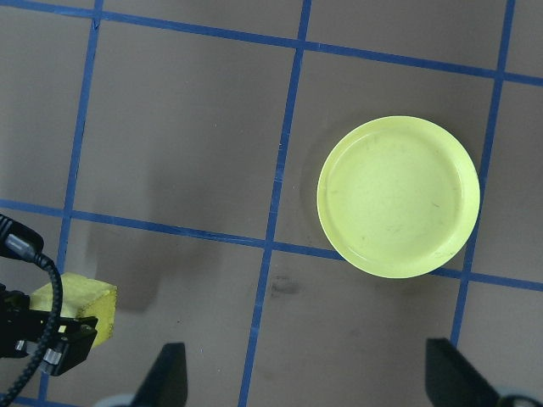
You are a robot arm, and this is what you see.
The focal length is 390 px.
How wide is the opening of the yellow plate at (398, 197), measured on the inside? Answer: Approximately 17.4 centimetres
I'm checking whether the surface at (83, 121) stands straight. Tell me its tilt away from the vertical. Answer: Approximately 90 degrees
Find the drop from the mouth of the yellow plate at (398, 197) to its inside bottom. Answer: Approximately 1.2 centimetres
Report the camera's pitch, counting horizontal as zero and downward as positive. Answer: Approximately 87 degrees
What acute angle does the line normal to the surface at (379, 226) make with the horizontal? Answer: Approximately 89 degrees
